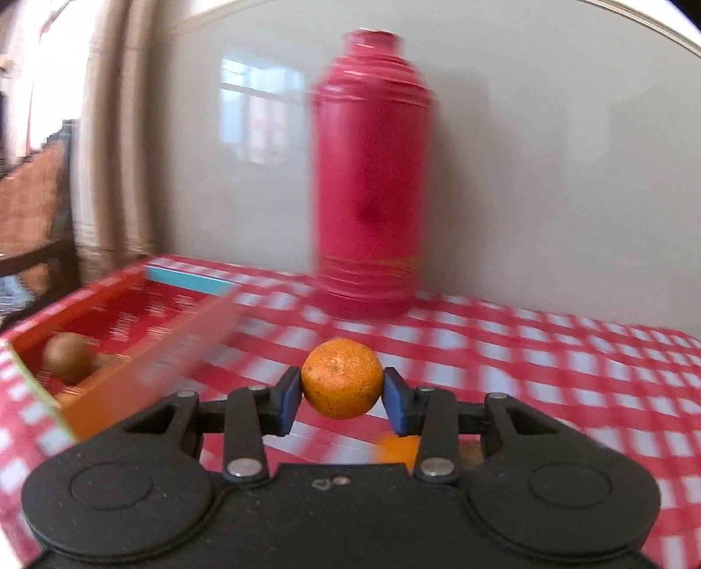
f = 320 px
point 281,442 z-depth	22.4 cm.
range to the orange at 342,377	11.9 cm.
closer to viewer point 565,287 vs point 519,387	Point 519,387.
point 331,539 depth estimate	3.9 cm.
